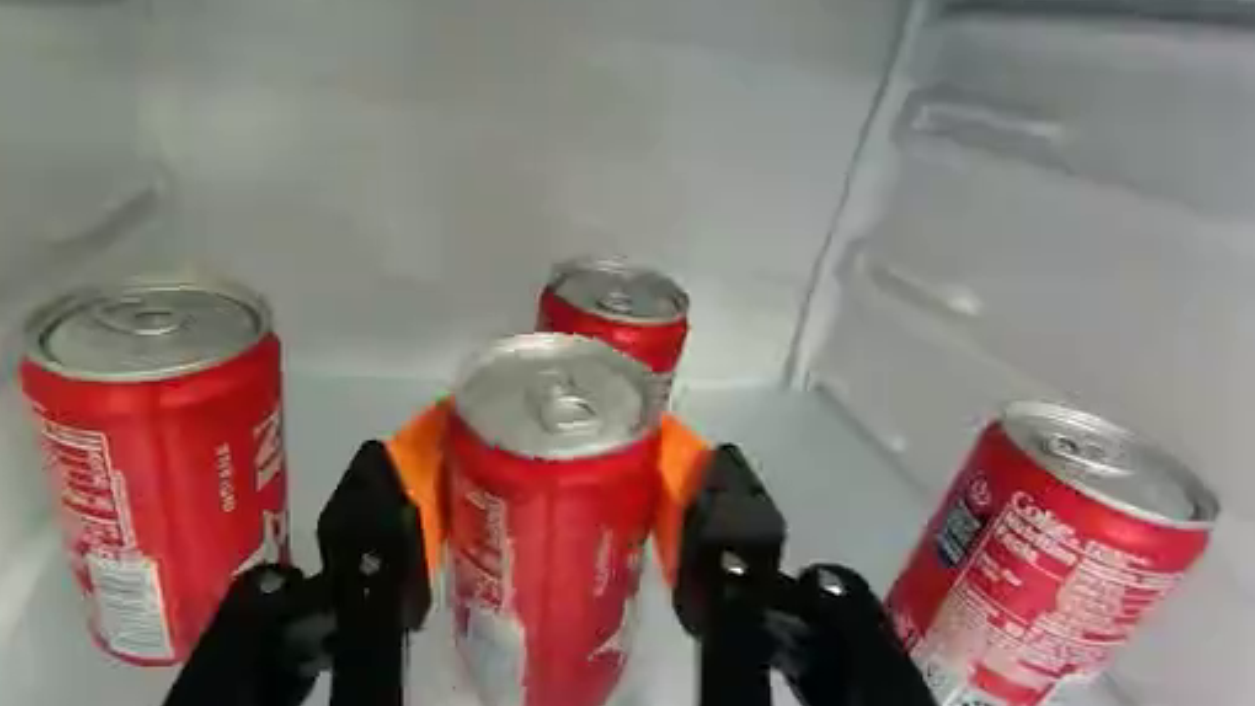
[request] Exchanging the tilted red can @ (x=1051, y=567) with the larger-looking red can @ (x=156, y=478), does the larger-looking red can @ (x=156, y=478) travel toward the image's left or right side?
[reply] Right
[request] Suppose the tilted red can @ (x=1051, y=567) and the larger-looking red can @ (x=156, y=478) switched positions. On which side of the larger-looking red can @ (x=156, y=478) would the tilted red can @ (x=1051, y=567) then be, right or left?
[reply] Left
